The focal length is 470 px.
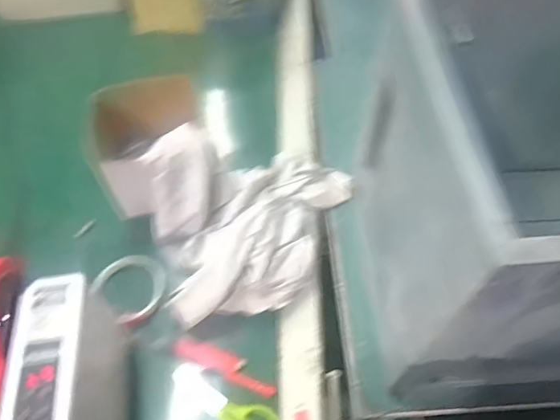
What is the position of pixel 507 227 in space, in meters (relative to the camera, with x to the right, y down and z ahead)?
(0.137, 0.011, 0.278)

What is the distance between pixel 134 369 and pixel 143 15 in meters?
0.645

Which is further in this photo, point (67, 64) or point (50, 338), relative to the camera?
point (67, 64)

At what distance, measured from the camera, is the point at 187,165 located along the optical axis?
1.851ft

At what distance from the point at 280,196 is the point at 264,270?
117 millimetres

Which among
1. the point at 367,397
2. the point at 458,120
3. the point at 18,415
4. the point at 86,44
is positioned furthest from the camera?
the point at 86,44

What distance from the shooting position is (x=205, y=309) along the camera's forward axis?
1.763 feet

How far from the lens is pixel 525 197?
2.285 feet

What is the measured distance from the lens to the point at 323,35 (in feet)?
2.966

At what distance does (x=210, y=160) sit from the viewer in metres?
0.572

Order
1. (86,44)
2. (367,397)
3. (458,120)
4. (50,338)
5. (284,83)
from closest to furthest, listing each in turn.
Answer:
(458,120), (50,338), (367,397), (284,83), (86,44)

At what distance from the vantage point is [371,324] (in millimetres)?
554

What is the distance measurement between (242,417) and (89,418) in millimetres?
150

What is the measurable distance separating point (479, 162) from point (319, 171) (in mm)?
374

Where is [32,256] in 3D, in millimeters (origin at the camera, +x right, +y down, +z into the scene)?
(-303, 58, 582)

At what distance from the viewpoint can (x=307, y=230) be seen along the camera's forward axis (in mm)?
615

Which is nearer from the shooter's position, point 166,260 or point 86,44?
point 166,260

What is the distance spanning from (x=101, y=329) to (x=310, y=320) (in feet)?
0.766

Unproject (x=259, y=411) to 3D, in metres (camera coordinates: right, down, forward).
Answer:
(-0.022, 0.218, 0.504)

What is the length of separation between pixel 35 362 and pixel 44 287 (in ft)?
0.238

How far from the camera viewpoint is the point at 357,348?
1.801 ft

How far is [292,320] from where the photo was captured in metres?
0.547
